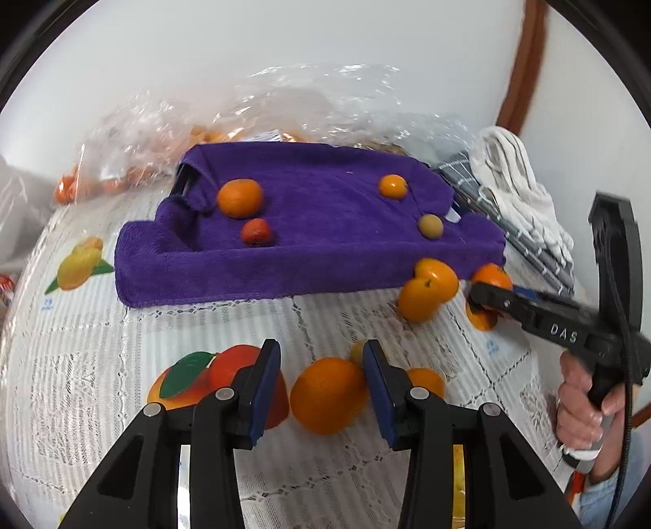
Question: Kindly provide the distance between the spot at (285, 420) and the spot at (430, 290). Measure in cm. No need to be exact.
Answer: 12

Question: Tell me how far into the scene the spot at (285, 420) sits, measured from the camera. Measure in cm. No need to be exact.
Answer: 12

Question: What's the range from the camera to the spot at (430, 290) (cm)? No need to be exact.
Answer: 16

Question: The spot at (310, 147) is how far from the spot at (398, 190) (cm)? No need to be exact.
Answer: 12

